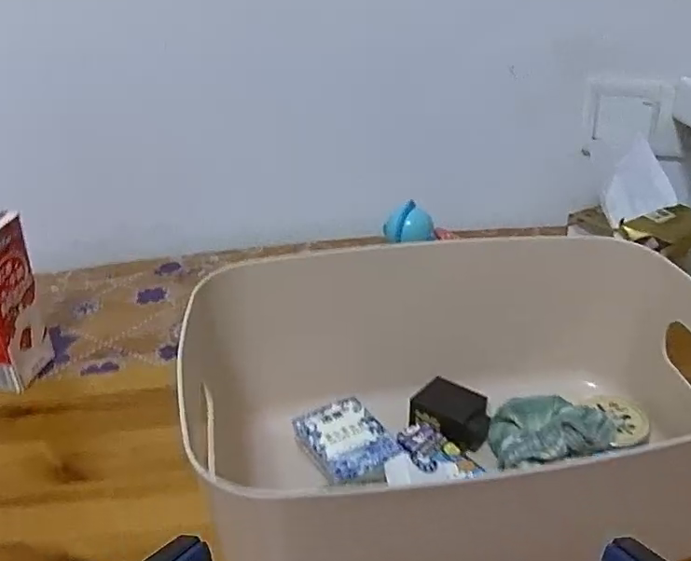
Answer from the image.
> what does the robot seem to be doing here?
putting items in or taking them out of a bin
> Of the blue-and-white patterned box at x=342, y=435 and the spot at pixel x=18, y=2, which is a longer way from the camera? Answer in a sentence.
It would be the spot at pixel x=18, y=2.
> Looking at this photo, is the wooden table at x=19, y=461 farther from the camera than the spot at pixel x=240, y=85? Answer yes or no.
no
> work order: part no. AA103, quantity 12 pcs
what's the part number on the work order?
AA103
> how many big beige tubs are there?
just one
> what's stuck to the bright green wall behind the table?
the wall isn't bright green, it's a pale bluish white, and there's a white switch or socket panel on it at the right.
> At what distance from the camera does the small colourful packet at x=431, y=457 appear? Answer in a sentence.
It's roughly 0.387 meters from the lens.
